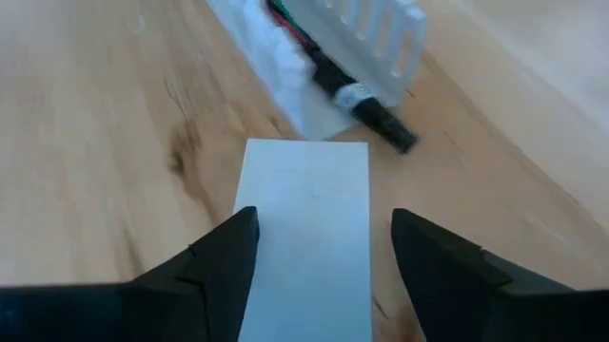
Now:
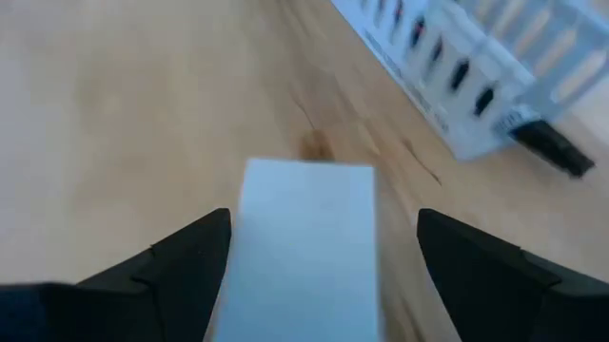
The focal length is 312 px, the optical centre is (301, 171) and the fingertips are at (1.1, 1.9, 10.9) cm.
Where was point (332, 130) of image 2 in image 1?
[202, 117]
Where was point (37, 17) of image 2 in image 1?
out of view
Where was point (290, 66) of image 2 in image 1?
[166, 59]
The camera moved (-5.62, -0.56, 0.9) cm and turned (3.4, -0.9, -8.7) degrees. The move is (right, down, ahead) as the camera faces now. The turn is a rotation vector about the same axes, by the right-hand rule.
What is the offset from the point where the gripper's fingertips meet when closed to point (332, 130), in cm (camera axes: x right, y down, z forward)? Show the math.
In image 1: (202, 117)
Lens distortion: small
With the camera's turn undone = (202, 117) rotated by (-3.4, 0.9, 8.7) degrees = (216, 122)
Disparity in x = 216 − 332 = -116 px
Pixels from centre = 216 − 301 = -85 px
Depth = (focal length × move right − pixels from centre × move ahead) / disparity = (312 × (-5.62) − (-85) × 0.9) / (-116) = (-1753.44 − (-76.5)) / (-116) = -1676.94 / (-116) = 14.5 cm
Right of the camera = (x − centre x) × depth / focal length = (332 − 301) × 14.5 / 312 = 1.4 cm
Down from the camera = (y − centre y) × depth / focal length = (130 − 171) × 14.5 / 312 = -1.9 cm
Offset = (right, down, depth) − fingertips = (1.4, -1.9, 14.5) − (1.1, 1.9, 10.9) = (0.3, -3.8, 3.6) cm
Would closing now pinch that exact spot? no
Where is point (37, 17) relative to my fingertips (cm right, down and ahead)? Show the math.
In image 1: out of view, so can't triangulate
Depth ≈ 18.0 cm
Right of the camera ≈ -15.4 cm
Down from the camera ≈ -9.0 cm
Offset = (right, down, depth) − fingertips = (-15.4, -9.0, 18.0) − (1.1, 1.9, 10.9) = (-16.5, -10.9, 7.1) cm
Would closing now pinch that exact spot? no
